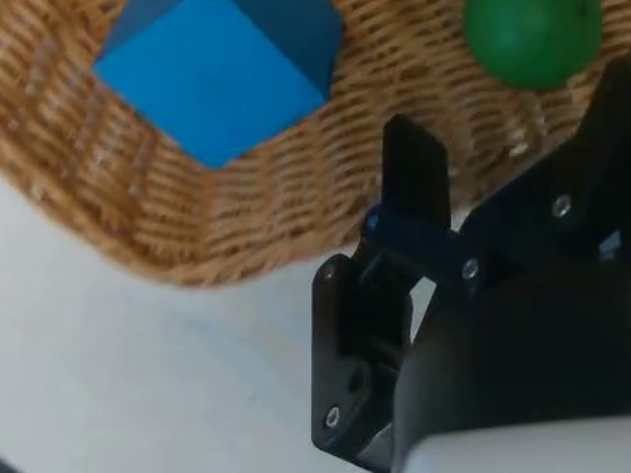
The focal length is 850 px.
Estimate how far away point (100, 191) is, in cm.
30.3
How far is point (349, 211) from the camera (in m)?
0.299
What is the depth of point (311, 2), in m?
0.276
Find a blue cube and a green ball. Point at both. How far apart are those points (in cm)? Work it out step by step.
Blue cube: at (222, 45), depth ≈ 24.3 cm
Green ball: at (530, 9), depth ≈ 25.3 cm
Gap in the image plane ≈ 9.0 cm
Depth gap = 25.3 - 24.3 = 1.0 cm
Straight-line distance = √(gap in the image plane² + depth gap²) = √(9.0² + 1.0²) = 9.1 cm
